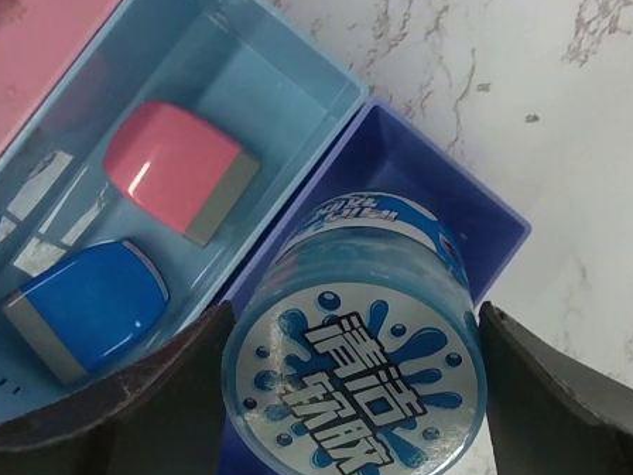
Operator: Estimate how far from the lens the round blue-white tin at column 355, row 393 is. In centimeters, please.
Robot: 12.7 cm
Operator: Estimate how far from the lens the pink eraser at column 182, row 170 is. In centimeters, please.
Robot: 22.0 cm
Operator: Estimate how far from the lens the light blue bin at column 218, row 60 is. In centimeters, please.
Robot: 23.8 cm
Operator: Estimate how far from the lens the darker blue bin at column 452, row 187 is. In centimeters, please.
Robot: 20.6 cm
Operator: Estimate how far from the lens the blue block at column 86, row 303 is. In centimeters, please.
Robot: 22.2 cm
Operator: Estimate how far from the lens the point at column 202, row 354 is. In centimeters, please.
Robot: 11.7 cm
